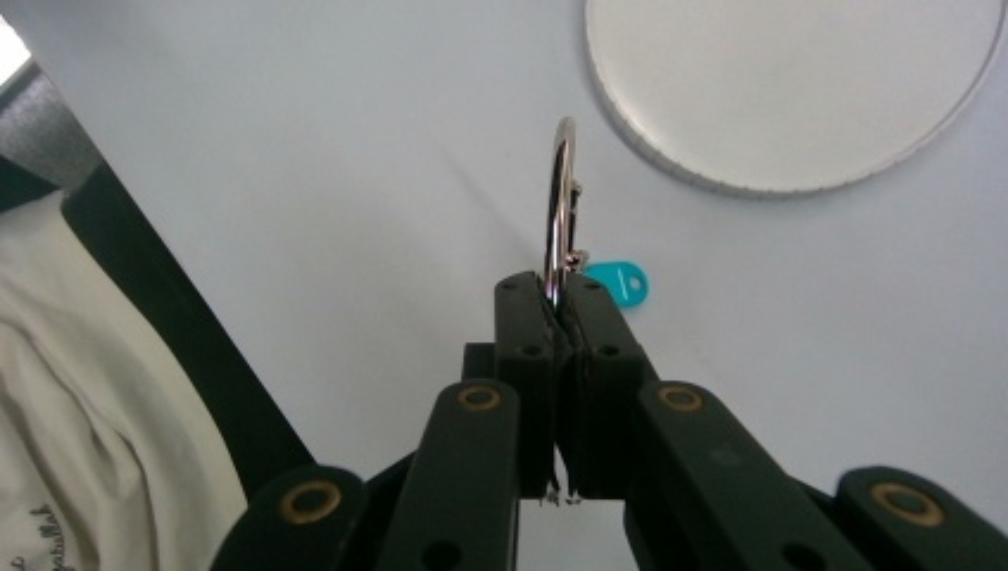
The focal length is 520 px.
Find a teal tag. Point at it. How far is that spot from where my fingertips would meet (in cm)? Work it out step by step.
Where the fingertips would meet: pixel (544, 315), depth ≈ 11.2 cm
Teal tag: pixel (621, 277), depth ≈ 23.6 cm
Ahead = object depth - fingertip depth = 23.6 - 11.2 = 12.4 cm
Right of the fingertips ≈ 4.5 cm
Down from the fingertips ≈ -1.0 cm
Straight-line distance = √(ahead² + right² + down²) = √(12.4² + 4.5² + (-1.0)²) = 13.2 cm
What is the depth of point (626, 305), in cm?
23.7
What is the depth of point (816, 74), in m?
0.22
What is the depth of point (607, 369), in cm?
7.9
